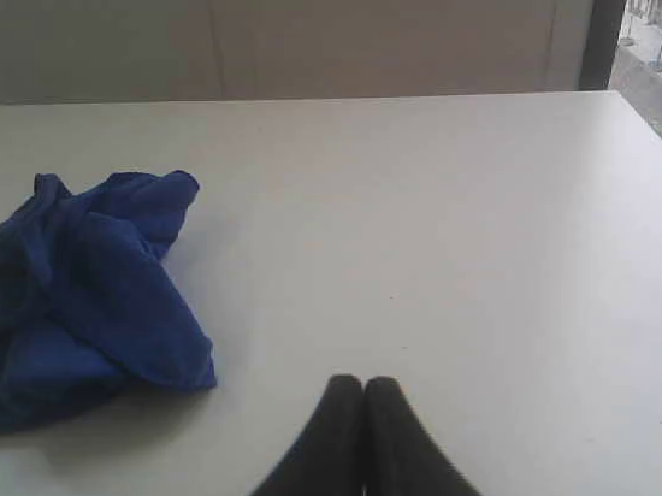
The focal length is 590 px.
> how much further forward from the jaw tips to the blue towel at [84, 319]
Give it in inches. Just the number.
7.7
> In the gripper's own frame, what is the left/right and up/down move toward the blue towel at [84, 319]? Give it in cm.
left 14.9; down 6.9
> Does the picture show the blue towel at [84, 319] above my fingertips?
yes
